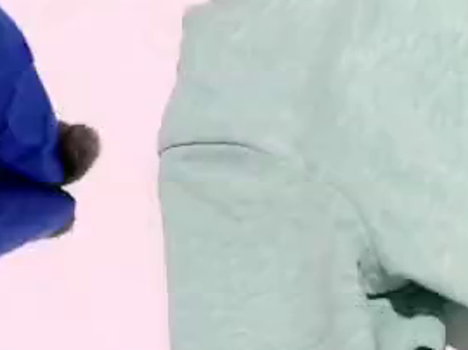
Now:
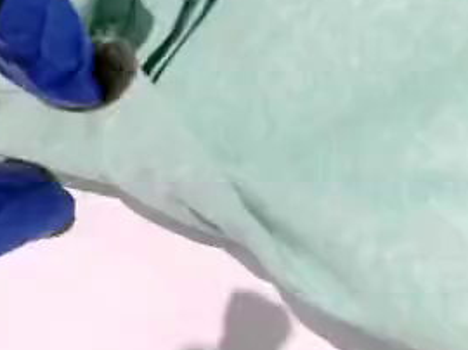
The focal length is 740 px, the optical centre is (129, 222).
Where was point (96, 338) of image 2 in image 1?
out of view
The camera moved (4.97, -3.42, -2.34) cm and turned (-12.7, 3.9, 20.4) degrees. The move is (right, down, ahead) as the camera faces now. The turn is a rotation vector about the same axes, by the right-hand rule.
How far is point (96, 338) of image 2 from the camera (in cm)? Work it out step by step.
In image 1: out of view, so can't triangulate
Depth: about 17.7 cm
